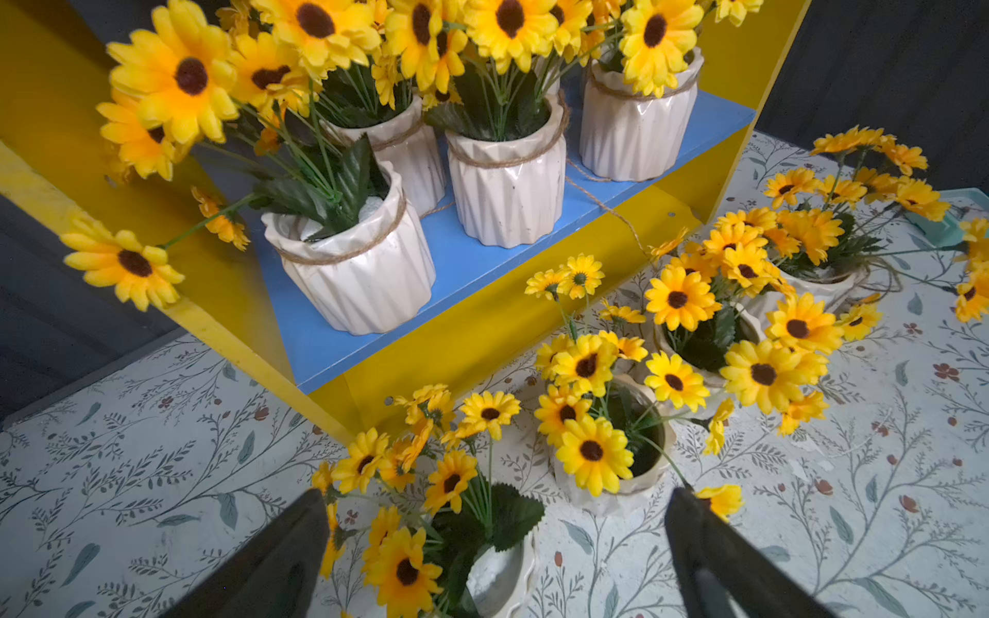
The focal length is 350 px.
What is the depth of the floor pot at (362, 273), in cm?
20.7
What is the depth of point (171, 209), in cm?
18.8
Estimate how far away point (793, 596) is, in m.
0.060
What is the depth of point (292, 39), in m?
0.107
